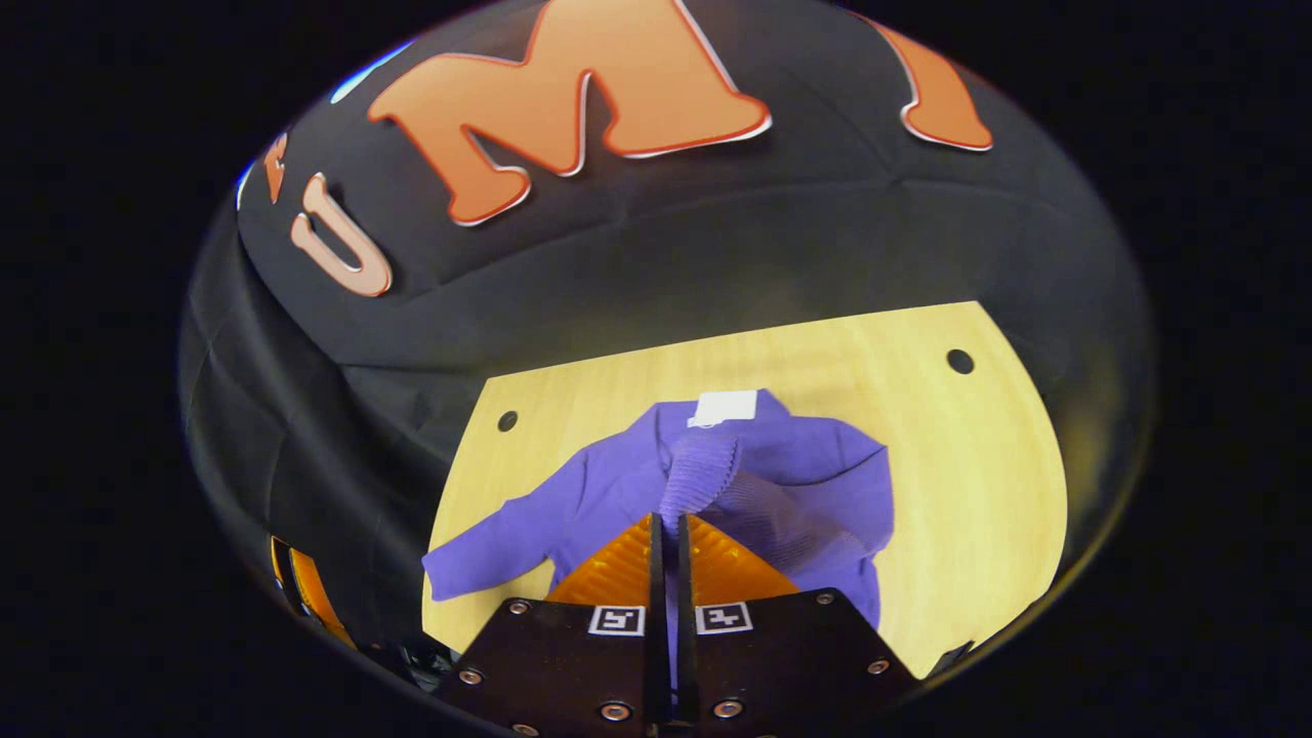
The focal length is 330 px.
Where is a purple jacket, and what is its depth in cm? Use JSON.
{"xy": [781, 475], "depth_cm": 37.3}
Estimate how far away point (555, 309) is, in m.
0.489
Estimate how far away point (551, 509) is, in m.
0.433
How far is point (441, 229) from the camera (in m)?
0.315
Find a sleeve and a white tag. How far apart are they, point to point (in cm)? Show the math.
Sleeve: at (498, 549), depth: about 40.8 cm
White tag: at (722, 406), depth: about 47.3 cm
Offset in the image plane: about 43.4 cm
Depth offset = 47.3 - 40.8 = 6.5 cm
Distance = sqrt(offset in the image plane^2 + depth offset^2) = sqrt(43.4^2 + 6.5^2) = 43.9 cm
